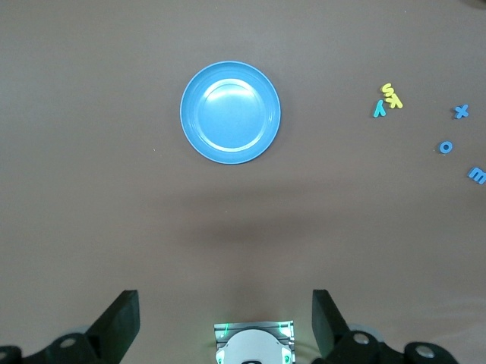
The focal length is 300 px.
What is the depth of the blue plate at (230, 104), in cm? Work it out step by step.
Physical size ≈ 19.7 cm
Edges: (230, 61), (230, 163)
Size in pixels = 163 − 61 = 102 px
Distance from the camera = focal length × physical size ÷ size in pixels = 300 × 19.7 ÷ 102 = 57.9 cm
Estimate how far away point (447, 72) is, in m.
0.57
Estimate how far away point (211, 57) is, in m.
0.57
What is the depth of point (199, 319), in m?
0.72
